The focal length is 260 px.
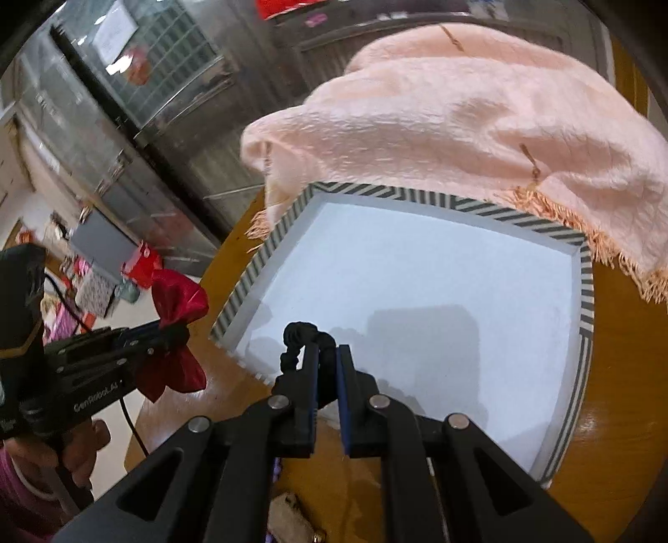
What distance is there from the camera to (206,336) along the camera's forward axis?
0.307m

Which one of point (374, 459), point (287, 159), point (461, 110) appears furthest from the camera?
point (287, 159)

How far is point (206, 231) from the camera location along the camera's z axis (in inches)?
52.71

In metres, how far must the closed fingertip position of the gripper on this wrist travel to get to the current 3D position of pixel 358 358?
0.095

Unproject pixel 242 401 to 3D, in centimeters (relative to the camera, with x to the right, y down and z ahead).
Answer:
(-8.4, 12.0, 23.8)

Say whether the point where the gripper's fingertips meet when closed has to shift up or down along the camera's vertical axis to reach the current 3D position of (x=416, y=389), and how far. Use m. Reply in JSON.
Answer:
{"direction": "down", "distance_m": 0.046}

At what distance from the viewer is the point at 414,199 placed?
24.8 cm

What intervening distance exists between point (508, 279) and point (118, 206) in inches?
99.92

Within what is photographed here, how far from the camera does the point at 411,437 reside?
6.0cm

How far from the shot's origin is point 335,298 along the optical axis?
0.255m

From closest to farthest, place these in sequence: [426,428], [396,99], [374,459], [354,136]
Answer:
[426,428]
[374,459]
[396,99]
[354,136]

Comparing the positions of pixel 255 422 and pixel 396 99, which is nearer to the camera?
pixel 255 422

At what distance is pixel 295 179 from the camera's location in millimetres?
331

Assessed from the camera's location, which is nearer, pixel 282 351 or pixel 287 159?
pixel 282 351

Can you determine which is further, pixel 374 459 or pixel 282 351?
pixel 282 351

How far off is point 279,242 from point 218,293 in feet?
0.399

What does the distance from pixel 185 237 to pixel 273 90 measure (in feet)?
4.251

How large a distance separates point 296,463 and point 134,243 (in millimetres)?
3036

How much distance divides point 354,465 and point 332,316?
0.140 meters

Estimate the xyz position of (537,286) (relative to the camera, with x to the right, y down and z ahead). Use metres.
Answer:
(0.198, 0.001, 0.174)

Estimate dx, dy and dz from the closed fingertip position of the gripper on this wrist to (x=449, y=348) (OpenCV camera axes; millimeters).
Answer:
(102, 15, 59)

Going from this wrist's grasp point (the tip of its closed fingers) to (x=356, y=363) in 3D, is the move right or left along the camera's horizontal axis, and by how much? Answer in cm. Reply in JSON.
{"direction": "right", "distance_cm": 2.7}

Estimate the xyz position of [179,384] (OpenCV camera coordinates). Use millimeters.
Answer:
(-114, 78, 169)

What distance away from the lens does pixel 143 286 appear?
216.4 cm

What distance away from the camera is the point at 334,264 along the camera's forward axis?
0.278 meters

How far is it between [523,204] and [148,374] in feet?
1.292

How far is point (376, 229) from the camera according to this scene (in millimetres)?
278
